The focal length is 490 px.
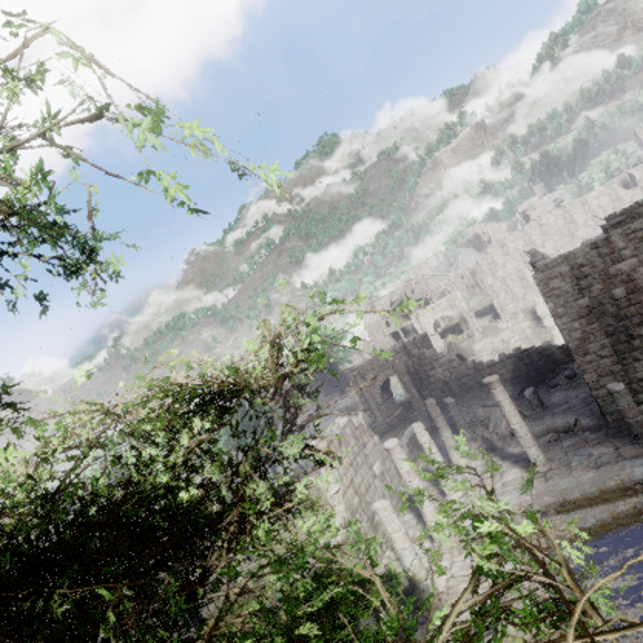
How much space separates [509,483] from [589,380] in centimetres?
531

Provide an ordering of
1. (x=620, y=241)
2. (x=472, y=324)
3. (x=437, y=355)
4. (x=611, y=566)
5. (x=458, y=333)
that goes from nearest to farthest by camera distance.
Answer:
1. (x=611, y=566)
2. (x=620, y=241)
3. (x=437, y=355)
4. (x=472, y=324)
5. (x=458, y=333)

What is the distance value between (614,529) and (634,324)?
28.8 ft

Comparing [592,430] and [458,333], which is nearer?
[592,430]

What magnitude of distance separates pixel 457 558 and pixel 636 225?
13927 millimetres

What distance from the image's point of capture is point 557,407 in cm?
2555

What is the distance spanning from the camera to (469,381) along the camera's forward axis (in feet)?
106

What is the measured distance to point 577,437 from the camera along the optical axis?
840 inches

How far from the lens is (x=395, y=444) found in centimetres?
1764

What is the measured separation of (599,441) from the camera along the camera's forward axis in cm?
2005

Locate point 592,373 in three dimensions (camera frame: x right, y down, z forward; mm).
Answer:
(10644, 2113, 20999)

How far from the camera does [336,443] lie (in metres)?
19.8

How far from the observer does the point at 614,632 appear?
1.20 meters

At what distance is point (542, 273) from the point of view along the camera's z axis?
2113cm

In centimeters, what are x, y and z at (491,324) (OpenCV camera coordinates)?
(2247, 50, 6967)

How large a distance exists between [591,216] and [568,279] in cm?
4996

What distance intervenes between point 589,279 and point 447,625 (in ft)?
71.5

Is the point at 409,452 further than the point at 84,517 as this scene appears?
Yes

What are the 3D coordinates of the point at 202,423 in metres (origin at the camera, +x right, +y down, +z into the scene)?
(-1.08, 0.92, 4.33)

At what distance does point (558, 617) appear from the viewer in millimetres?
1536

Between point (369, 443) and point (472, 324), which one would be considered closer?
point (369, 443)

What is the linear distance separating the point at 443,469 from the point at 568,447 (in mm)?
21344

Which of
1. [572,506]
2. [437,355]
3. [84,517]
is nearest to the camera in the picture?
[84,517]
